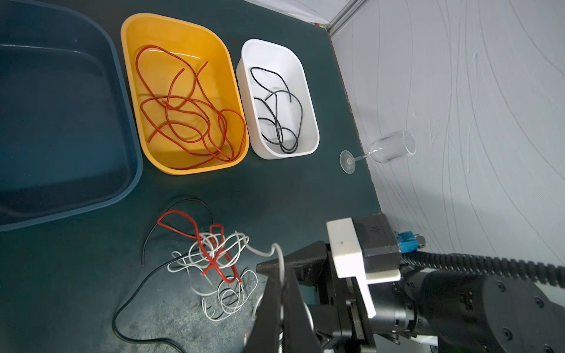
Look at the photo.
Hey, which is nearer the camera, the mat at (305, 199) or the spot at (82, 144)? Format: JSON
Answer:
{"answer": "spot at (82, 144)"}
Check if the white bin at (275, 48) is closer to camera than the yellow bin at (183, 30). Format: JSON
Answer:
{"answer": false}
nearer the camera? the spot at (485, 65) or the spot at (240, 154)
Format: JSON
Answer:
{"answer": "spot at (240, 154)"}
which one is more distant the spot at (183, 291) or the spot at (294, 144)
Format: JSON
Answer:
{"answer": "spot at (294, 144)"}
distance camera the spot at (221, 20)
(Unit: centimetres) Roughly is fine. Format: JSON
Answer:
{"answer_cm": 46}
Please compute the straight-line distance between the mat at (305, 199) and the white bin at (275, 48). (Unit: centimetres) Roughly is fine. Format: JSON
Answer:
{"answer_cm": 34}
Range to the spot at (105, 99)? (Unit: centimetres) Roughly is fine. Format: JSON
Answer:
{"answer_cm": 30}
